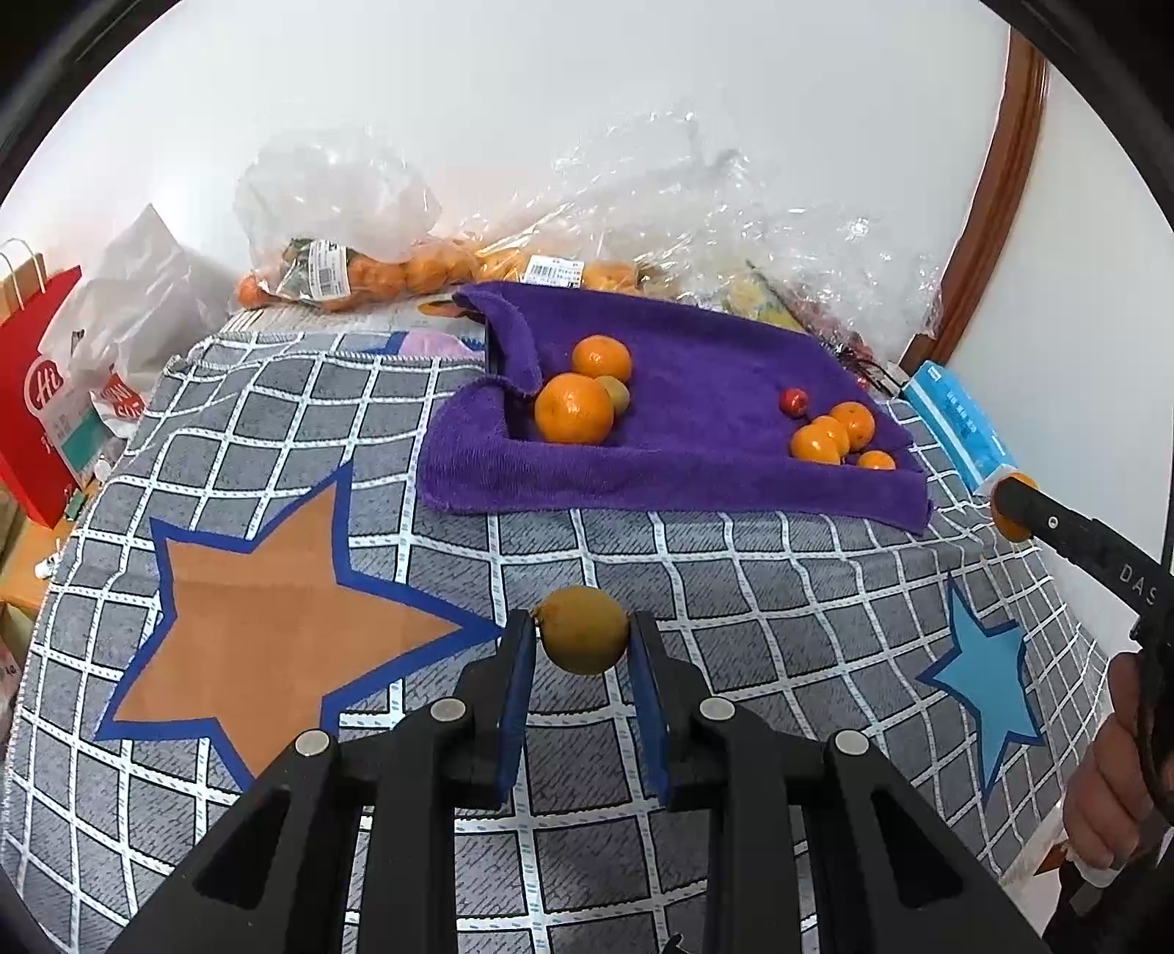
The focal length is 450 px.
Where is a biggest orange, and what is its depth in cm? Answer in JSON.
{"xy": [572, 409], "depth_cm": 23.1}
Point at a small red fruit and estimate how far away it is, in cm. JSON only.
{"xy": [792, 402], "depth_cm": 32.8}
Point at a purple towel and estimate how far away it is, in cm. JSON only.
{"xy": [703, 435], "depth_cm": 29.3}
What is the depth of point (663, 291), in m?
0.395
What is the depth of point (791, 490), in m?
0.248
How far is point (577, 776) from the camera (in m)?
0.140
